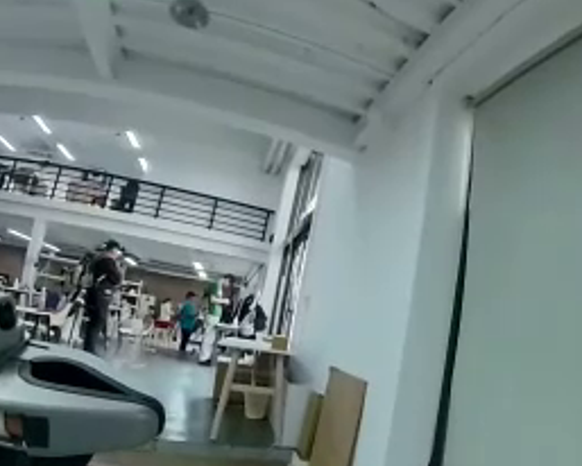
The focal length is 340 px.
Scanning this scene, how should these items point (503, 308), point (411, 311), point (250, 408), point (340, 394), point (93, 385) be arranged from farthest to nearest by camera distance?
point (250, 408)
point (340, 394)
point (411, 311)
point (503, 308)
point (93, 385)

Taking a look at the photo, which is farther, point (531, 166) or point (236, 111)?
point (236, 111)

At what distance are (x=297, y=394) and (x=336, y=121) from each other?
83.90 inches

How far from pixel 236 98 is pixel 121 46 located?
2.949ft

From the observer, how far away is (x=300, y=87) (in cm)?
254.0

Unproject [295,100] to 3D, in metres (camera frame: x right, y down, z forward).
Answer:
(0.012, -1.011, 2.688)

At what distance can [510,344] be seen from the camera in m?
1.054

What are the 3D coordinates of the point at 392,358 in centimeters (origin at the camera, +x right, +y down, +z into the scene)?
(45.9, 57.0, 145.1)

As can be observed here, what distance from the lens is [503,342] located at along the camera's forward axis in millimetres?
1092

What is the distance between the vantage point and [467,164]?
5.409ft

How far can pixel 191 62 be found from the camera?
2.490 m

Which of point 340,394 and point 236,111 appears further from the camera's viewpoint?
point 236,111

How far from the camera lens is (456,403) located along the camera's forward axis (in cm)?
125.8

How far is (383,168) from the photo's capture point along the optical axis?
86.39 inches

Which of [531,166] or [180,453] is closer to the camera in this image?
[531,166]

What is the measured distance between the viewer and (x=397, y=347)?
4.692ft

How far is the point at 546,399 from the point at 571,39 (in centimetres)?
144.9

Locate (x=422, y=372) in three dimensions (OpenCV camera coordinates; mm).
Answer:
(579, 615, 1368)

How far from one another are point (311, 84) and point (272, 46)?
15.99 inches

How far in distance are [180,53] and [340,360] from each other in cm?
235.3

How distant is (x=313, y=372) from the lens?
258.5 centimetres

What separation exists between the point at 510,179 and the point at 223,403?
2.328m

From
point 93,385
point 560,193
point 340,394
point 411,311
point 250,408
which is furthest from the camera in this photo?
point 250,408
